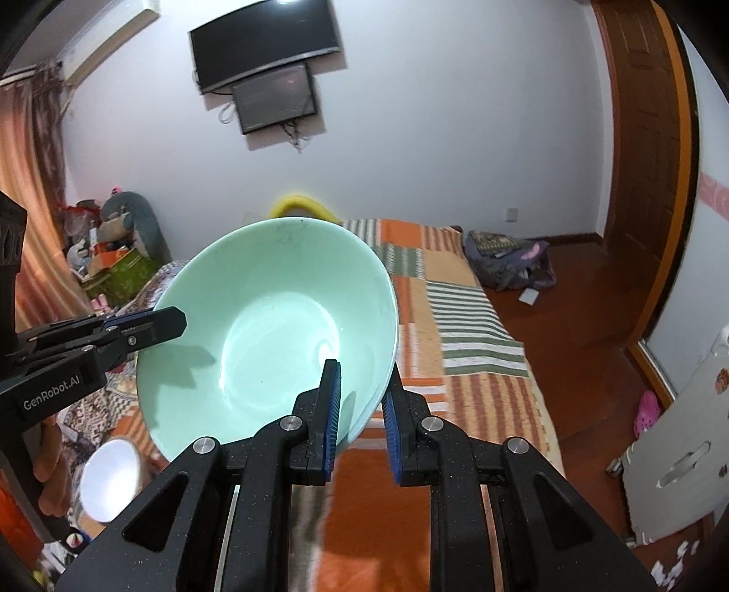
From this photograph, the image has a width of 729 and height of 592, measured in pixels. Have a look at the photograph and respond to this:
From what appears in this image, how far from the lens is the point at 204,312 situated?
6.45 inches

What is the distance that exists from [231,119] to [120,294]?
1138mm

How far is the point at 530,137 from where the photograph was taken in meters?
1.179

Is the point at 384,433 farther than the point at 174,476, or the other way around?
the point at 384,433

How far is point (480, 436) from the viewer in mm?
256

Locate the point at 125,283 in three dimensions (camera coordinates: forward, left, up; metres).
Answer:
(1.194, 1.303, 0.107)

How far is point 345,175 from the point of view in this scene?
4.439 feet

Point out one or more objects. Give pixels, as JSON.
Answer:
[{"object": "small white bowl", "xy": [110, 483]}]

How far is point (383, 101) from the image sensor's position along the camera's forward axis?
3.668 ft

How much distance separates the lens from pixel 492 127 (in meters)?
1.170

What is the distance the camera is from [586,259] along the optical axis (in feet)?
4.672

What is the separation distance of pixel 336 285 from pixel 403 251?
51.8 centimetres

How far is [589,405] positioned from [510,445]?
1111 mm

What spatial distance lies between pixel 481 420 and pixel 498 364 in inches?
3.52

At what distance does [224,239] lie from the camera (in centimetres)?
16.2

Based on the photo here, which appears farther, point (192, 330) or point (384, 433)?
point (384, 433)

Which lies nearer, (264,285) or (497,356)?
(264,285)

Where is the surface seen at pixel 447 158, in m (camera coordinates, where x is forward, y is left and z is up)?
(1.295, -0.478, 0.763)
